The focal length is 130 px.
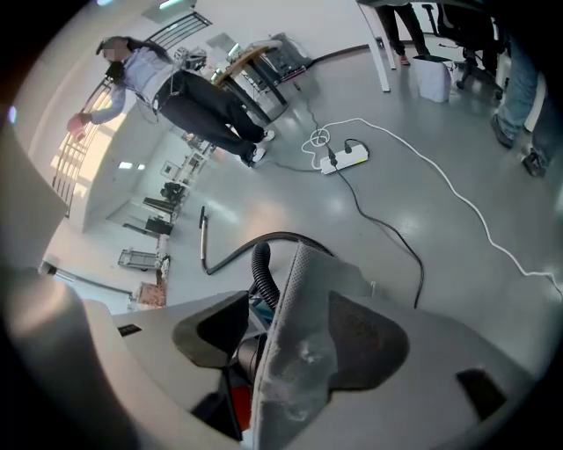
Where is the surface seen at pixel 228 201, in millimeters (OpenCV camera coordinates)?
(-506, -218, 1135)

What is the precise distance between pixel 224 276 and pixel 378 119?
131.3 centimetres

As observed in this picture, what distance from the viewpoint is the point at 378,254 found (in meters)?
0.376

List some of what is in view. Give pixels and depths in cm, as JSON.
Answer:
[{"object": "white power strip", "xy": [345, 157], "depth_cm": 53.4}]

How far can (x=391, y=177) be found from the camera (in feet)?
1.371

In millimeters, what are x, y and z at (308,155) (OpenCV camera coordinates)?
(141, -422, 734)

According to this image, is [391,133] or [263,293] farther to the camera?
[391,133]

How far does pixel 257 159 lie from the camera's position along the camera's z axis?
106.7cm

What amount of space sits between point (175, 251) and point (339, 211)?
251.4 cm

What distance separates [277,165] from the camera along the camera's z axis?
88.1 centimetres

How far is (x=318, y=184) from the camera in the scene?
2.015 feet

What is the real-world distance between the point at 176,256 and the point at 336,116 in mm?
2607

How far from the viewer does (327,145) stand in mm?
670

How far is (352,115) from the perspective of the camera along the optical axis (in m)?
0.645

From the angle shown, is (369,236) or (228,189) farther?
(228,189)

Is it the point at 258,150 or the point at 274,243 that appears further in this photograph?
the point at 258,150

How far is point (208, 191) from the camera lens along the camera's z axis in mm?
1709

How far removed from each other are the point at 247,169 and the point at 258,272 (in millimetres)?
1116
